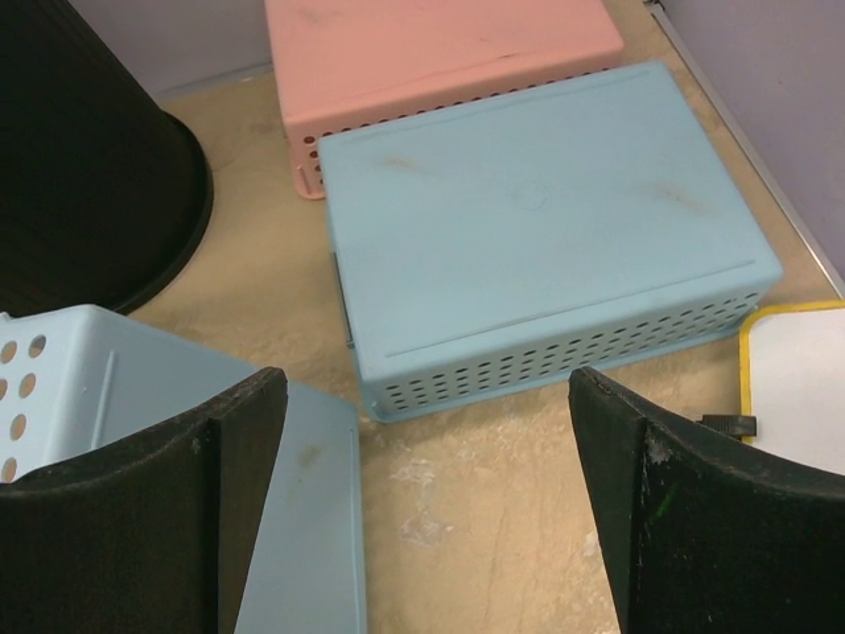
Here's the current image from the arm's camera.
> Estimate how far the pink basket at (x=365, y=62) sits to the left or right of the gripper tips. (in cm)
5.0 centimeters to the left, more or less.
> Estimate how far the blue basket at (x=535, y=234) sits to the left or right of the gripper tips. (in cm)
6.8 centimeters to the right, more or less.
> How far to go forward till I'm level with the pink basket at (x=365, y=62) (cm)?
32.9 centimeters ahead.
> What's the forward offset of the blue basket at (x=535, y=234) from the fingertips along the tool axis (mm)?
Around 172 millimeters to go.
